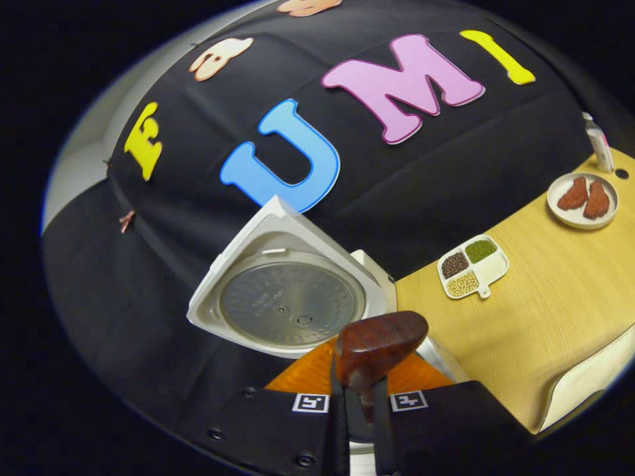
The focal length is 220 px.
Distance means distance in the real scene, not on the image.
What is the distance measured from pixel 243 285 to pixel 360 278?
0.140 meters

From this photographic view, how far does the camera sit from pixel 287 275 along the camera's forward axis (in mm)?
233

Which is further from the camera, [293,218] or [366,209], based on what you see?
[366,209]

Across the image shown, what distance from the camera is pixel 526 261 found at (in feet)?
0.899

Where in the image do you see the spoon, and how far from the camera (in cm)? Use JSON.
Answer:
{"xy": [374, 349], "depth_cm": 6.2}

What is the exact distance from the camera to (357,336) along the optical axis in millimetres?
68

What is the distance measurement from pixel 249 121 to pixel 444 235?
0.677 m

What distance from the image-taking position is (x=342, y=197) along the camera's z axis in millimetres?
550

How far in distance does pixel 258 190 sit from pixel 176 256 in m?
0.509

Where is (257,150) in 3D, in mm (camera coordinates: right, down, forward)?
(-174, -271, 526)

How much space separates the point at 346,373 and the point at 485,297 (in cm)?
39.2

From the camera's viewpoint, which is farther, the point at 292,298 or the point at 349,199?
the point at 349,199

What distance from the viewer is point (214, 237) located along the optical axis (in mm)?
681

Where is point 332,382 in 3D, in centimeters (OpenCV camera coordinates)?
(0.3, 7.5, 7.7)

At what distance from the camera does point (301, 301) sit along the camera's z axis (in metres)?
0.255

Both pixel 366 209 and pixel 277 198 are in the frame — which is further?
pixel 366 209

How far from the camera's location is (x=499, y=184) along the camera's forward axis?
0.420m

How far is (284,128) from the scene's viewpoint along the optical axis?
0.478 meters
